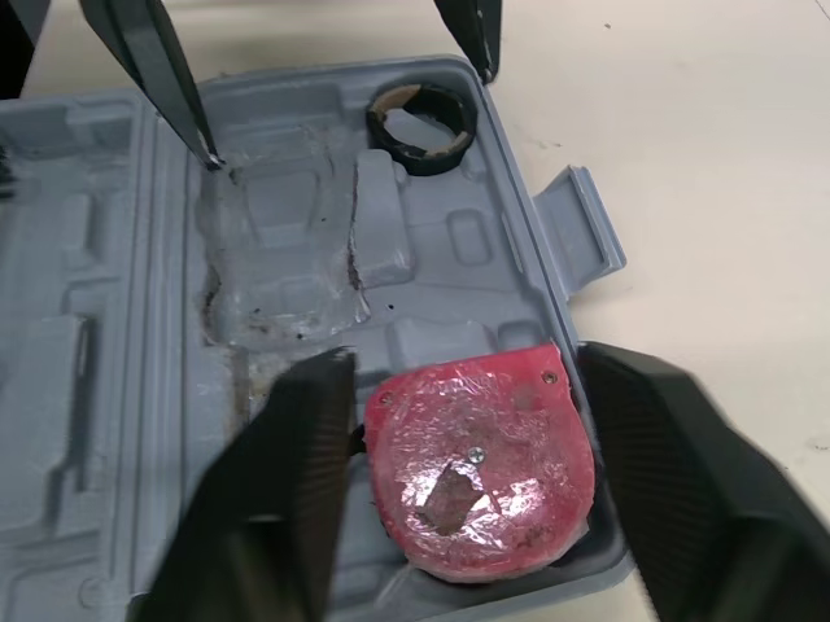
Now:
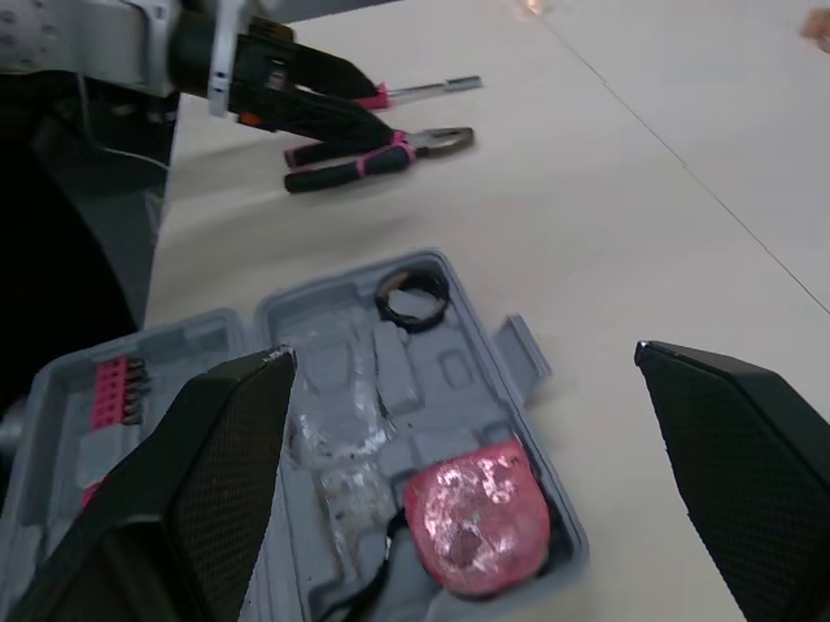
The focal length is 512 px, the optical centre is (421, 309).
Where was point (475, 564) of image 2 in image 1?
[465, 530]
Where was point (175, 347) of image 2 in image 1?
[55, 138]
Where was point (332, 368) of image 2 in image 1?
[287, 205]
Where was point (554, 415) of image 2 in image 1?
[602, 324]
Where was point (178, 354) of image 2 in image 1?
[58, 148]
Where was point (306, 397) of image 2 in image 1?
[244, 242]
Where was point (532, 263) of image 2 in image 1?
[597, 109]
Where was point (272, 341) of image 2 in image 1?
[205, 152]
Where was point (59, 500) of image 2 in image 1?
out of view
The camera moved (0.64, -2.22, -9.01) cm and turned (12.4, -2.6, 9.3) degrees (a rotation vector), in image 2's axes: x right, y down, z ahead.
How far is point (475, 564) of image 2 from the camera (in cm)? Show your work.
In image 1: (465, 530)
Lens distortion: small
Corrected for the turn = (465, 530) rotated by (-12.4, 2.6, -9.3) degrees = (546, 665)
Parallax in y = 665 - 564 = 101 px
Pixels from centre = 665 - 309 = 356 px
Depth = (focal length * move down - pixels from centre * move ahead) / parallax = (512 * (-2.22) - 356 * (-9.01)) / 101 = (-1136.64 - (-3207.56)) / 101 = 2070.92 / 101 = 20.5 cm
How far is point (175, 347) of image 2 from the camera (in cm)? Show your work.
In image 1: (55, 138)
Lens distortion: small
Corrected for the turn = (55, 138) rotated by (-12.4, 2.6, -9.3) degrees = (88, 312)
Parallax in x = 88 - 175 = -87 px
Pixels from centre = 88 - 421 = -333 px
Depth = (focal length * move right - pixels from centre * move ahead) / parallax = (512 * 0.64 - (-333) * (-9.01)) / (-87) = (327.68 - 3000.33) / (-87) = -2672.65 / (-87) = 30.7 cm
